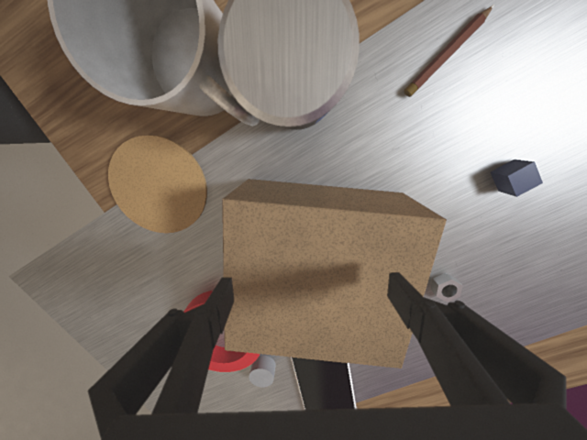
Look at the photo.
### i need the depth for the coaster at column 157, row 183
25.8 centimeters

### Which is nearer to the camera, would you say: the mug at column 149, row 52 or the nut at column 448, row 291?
the mug

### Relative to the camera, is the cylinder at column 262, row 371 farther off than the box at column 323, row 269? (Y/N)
Y

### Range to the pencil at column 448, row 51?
20.4 centimeters

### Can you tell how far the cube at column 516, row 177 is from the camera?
22.0 centimeters

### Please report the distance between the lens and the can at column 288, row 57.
11.3 centimeters

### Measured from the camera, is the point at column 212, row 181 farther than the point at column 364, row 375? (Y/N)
N

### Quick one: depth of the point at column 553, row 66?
21.1 centimeters

